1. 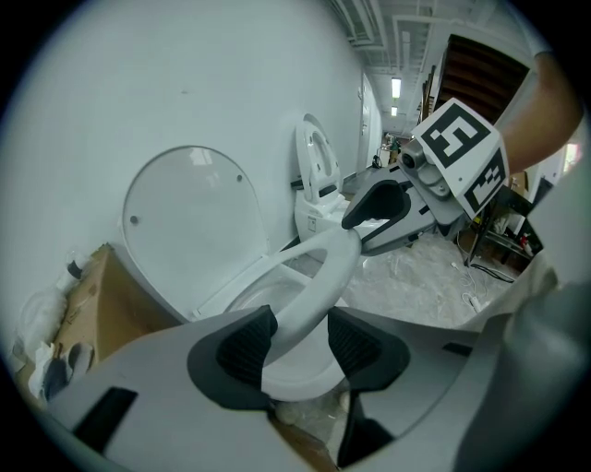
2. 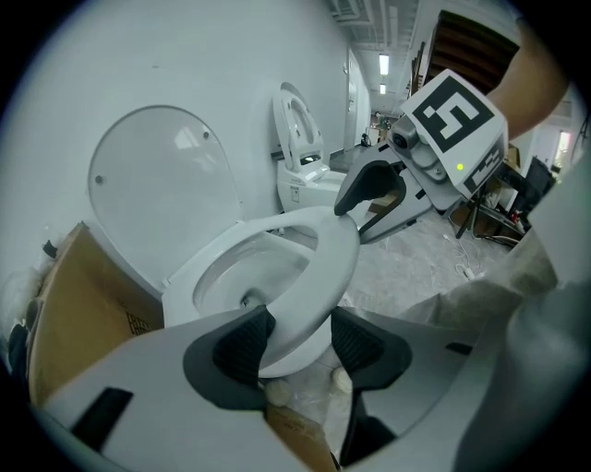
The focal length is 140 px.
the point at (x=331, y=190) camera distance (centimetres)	74.8
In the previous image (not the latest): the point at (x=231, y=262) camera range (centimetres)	40.1
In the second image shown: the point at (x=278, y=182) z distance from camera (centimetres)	90.7
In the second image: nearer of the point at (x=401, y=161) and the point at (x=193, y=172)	point at (x=401, y=161)
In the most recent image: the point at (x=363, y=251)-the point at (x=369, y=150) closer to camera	point at (x=369, y=150)
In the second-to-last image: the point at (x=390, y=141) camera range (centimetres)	479.1
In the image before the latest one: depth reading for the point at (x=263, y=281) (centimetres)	44.8
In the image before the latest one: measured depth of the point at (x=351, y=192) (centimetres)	180.9
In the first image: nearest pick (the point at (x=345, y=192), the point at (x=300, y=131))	point at (x=300, y=131)
